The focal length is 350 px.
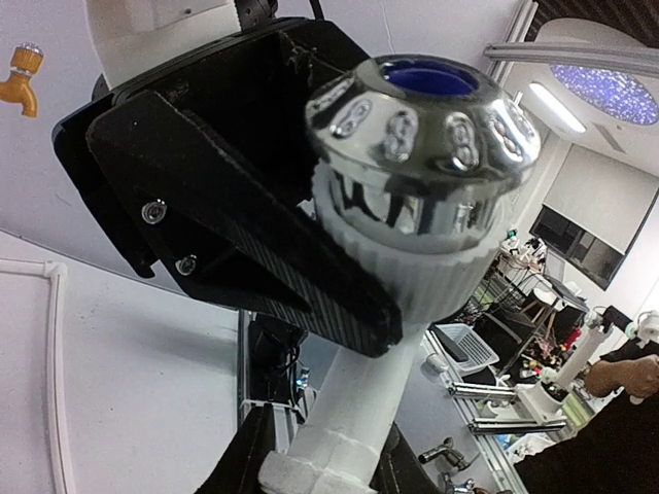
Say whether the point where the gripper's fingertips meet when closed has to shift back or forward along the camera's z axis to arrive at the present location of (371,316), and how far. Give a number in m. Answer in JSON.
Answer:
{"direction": "back", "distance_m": 0.036}

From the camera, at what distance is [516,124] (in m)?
0.051

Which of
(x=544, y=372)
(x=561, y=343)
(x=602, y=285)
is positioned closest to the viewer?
(x=544, y=372)

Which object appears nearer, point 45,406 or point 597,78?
point 45,406

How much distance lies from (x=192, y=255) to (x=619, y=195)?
5886 millimetres

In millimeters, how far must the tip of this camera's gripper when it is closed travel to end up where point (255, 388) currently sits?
520

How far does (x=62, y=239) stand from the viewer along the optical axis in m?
0.639

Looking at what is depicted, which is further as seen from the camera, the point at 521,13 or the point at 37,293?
the point at 521,13

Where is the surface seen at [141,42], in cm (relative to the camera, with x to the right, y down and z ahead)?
(-5.4, -5.9, 8.4)

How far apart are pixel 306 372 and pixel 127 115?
645 mm

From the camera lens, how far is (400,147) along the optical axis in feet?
0.155

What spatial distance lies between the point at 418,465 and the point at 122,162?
0.313 feet

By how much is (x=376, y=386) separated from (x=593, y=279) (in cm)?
566.6

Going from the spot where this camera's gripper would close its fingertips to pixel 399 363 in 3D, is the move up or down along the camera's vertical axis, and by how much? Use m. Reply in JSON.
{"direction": "up", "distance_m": 0.024}

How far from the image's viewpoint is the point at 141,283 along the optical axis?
68.6 centimetres

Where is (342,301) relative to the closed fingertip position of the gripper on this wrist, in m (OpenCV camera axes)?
(0.003, -0.042, -0.035)

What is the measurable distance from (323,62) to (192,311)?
689mm

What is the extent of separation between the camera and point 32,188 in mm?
578

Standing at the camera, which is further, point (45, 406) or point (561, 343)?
point (561, 343)

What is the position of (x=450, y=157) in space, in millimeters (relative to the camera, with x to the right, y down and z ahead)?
(18, -12, 47)

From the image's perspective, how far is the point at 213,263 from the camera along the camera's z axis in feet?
0.321

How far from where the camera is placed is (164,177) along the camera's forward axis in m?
0.067

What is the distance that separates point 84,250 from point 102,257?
0.046 m

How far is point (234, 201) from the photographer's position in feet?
0.207

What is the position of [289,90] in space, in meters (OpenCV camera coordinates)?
(-0.009, -0.046, 0.101)

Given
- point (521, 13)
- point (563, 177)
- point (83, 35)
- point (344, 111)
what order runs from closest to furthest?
1. point (344, 111)
2. point (83, 35)
3. point (521, 13)
4. point (563, 177)

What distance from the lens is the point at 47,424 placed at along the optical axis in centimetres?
32.5
